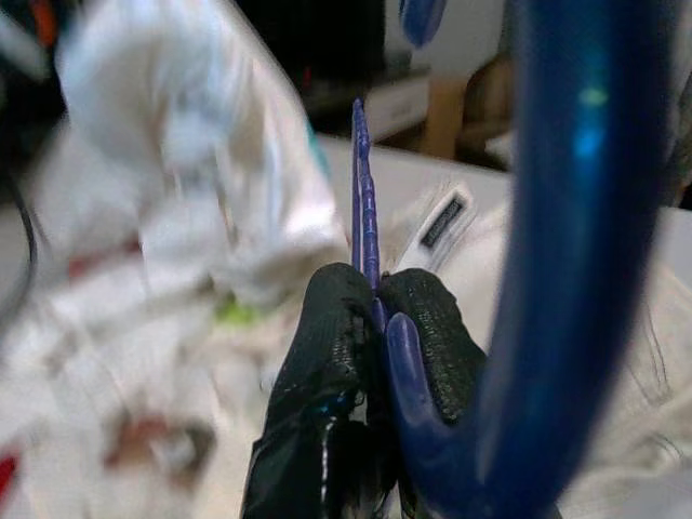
Q: Point to the thick blue hook, then give the depth in cm. It may not be in the frame, in which case answer absent.
A: (x=562, y=215), 5.8 centimeters
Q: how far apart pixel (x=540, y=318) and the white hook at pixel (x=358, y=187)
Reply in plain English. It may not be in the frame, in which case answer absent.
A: absent
Q: I'm trying to figure out how much farther back pixel (x=106, y=362) is than pixel (x=325, y=276). Any idea? Reply in plain English.
A: Along the optical axis, pixel (x=106, y=362) is offset behind pixel (x=325, y=276) by 19.0 centimeters.
Q: Depth reading at pixel (x=21, y=490)? Reply in plain English.
A: Pixel (x=21, y=490) sits 23.2 centimeters from the camera.
